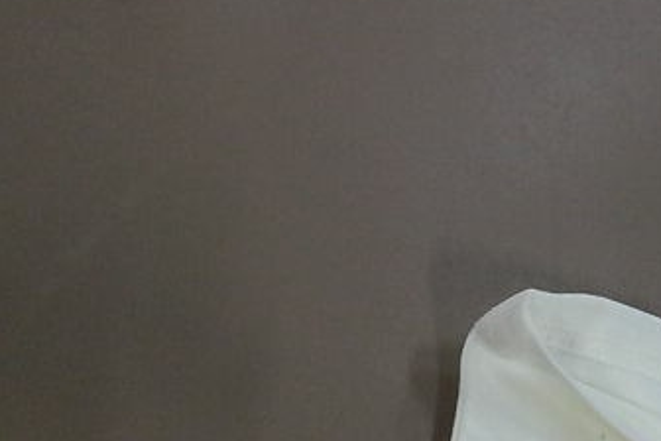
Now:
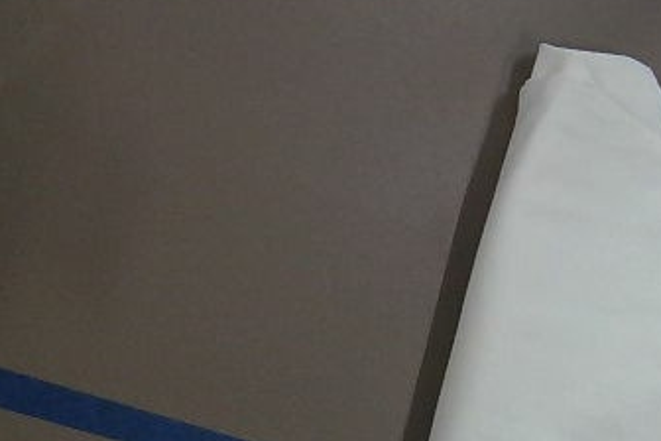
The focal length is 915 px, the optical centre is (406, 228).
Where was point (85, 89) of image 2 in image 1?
[139, 289]
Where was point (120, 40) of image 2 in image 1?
[177, 233]
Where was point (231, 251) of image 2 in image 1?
out of view
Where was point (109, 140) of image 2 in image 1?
[165, 342]
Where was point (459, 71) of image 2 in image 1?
[544, 234]
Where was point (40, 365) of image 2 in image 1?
out of view
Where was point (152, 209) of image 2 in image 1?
[213, 416]
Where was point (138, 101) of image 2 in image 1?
[196, 296]
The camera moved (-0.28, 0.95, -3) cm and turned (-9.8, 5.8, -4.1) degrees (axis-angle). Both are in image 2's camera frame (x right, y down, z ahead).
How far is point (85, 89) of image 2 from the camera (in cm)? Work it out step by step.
Match in image 1: (139, 289)
Lens distortion: small
Without the rotation = (139, 289) rotated by (9.8, -5.8, 4.1) degrees = (35, 108)
Shift in x = 35 - 85 = -50 px
Pixels from centre = 35 - 406 = -371 px
Depth = (focal length * move right - pixels from centre * move ahead) / shift = (915 * (-0.28) - (-371) * (-3)) / (-50) = (-256.2 - 1113) / (-50) = -1369.2 / (-50) = 27.4 cm
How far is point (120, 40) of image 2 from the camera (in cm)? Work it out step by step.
Match in image 1: (177, 233)
Lens distortion: small
Without the rotation = (177, 233) rotated by (9.8, -5.8, 4.1) degrees = (77, 52)
Shift in x = 77 - 120 = -43 px
Pixels from centre = 77 - 406 = -329 px
Depth = (focal length * move right - pixels from centre * move ahead) / shift = (915 * (-0.28) - (-329) * (-3)) / (-43) = (-256.2 - 987) / (-43) = -1243.2 / (-43) = 28.9 cm
